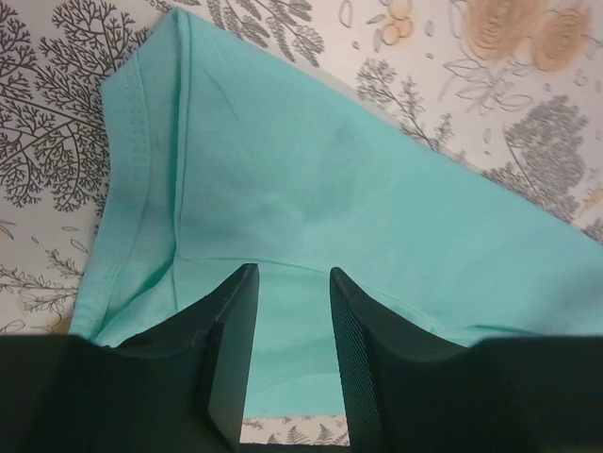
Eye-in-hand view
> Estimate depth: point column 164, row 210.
163mm
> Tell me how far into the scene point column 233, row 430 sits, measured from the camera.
100mm
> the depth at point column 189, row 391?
60mm
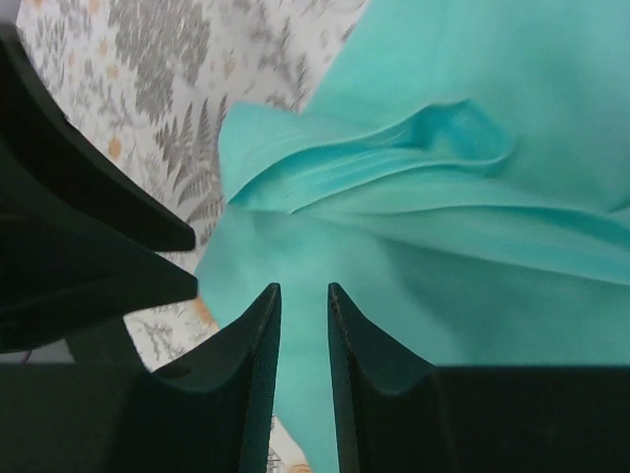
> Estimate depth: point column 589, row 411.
32mm
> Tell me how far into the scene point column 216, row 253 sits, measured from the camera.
285mm
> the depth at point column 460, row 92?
183mm
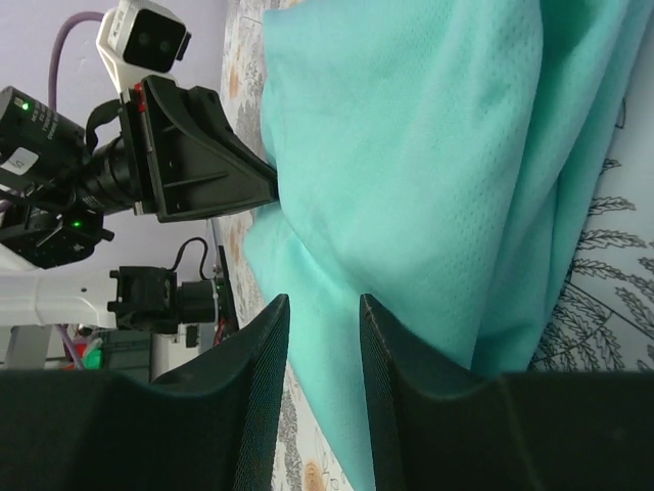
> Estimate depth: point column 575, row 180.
89mm
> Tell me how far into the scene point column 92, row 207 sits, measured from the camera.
345mm
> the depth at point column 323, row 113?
170mm
